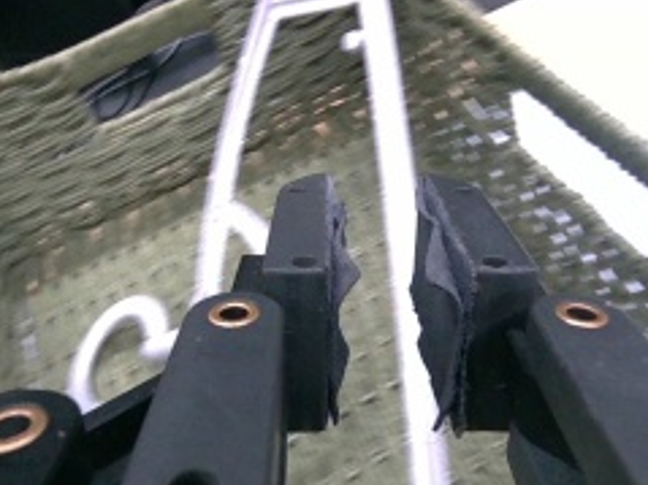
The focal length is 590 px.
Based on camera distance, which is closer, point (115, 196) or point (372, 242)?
point (372, 242)

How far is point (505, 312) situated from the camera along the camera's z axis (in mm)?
80

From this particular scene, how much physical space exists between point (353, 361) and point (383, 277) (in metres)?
0.049

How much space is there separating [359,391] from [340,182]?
13.3cm

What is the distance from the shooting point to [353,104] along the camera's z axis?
383 millimetres

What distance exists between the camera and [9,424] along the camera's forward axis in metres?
0.064

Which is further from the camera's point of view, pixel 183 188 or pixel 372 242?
pixel 183 188

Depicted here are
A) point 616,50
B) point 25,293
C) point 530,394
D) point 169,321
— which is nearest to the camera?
point 530,394

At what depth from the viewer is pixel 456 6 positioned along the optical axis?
233mm

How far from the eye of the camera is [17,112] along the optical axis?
0.303 m

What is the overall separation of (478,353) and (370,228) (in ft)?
0.789

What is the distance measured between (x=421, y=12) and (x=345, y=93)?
0.121 m

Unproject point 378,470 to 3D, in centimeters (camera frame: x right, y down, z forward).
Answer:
(2.2, 9.3, 23.8)

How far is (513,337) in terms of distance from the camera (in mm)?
80

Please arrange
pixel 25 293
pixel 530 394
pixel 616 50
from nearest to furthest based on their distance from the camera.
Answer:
pixel 530 394
pixel 25 293
pixel 616 50

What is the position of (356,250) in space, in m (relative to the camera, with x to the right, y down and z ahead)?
(0.017, 0.004, 0.314)

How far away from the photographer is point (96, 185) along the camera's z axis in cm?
34.5

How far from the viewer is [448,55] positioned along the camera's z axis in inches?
10.20

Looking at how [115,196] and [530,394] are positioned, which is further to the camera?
[115,196]

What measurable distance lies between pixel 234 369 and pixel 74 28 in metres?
1.654

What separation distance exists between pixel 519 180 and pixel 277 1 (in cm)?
14.6

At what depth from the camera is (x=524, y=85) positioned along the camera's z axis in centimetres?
21.6

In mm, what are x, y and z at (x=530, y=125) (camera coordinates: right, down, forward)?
(81, -46, 230)
